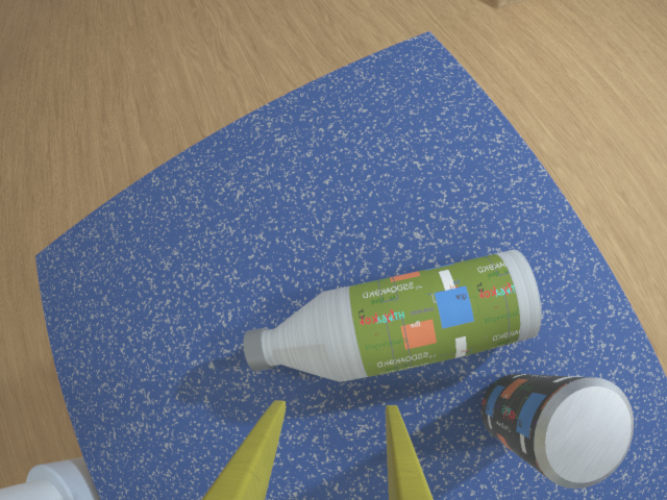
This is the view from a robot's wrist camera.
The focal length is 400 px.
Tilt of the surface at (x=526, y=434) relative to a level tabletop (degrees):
90
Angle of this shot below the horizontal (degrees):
71
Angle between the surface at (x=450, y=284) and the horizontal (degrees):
25
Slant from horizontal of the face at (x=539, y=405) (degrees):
89
